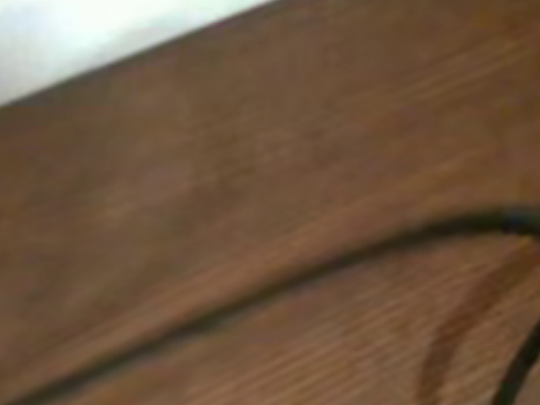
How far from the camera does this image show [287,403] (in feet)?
0.760

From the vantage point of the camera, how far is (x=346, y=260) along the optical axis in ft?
0.805

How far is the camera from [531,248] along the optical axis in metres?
0.246

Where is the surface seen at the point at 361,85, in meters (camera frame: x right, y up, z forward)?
(0.031, 0.038, 0.264)

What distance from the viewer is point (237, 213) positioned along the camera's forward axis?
25.0 cm

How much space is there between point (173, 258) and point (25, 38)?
0.076 metres

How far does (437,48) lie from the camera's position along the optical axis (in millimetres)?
269

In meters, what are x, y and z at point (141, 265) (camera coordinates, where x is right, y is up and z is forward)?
(-0.038, -0.019, 0.245)

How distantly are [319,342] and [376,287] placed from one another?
0.024 meters

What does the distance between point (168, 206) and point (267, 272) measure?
37mm

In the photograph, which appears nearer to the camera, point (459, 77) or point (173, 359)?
point (173, 359)

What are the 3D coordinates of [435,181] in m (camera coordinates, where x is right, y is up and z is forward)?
(0.053, 0.007, 0.253)

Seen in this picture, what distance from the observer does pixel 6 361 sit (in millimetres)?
236

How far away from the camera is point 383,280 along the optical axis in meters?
0.243

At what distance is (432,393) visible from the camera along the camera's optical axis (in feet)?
0.761

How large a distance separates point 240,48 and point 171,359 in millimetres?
104

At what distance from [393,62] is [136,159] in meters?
0.090

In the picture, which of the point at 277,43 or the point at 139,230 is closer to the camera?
the point at 139,230

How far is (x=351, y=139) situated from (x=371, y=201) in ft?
0.071

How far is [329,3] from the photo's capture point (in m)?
0.274
